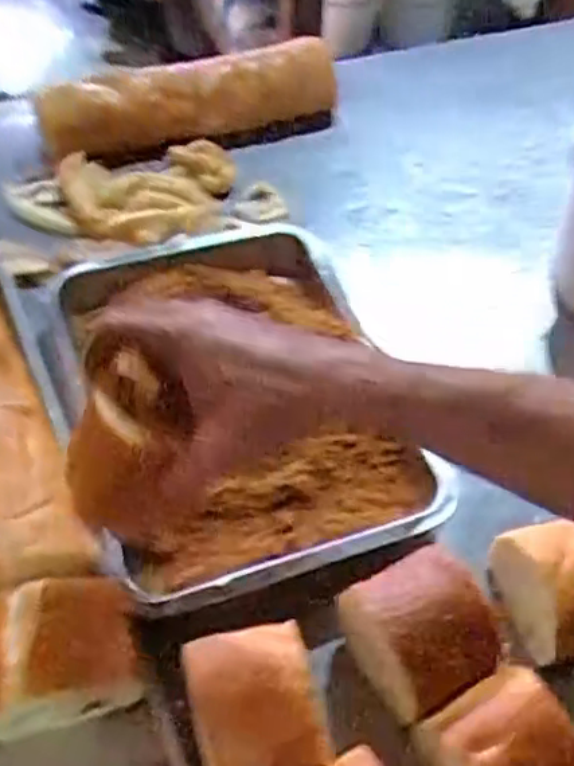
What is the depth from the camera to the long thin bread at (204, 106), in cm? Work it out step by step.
Opposite edges: (40, 132), (335, 72)
Real size across the view ≈ 33.9 cm
Size in the image = sqrt((335 - 40)^2 + (132 - 72)^2) = 301 px
Focal length ≈ 810 px
Distance = focal length * real size / size in the image = 810 * 33.9 / 301 = 91.2 cm
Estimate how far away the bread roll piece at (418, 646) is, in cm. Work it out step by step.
Opposite edges: (385, 568), (459, 694)
Real size across the view ≈ 9.2 cm
Size in the image = sqrt((459 - 385)^2 + (694 - 568)^2) = 146 px
Distance = focal length * real size / size in the image = 810 * 9.2 / 146 = 51.0 cm
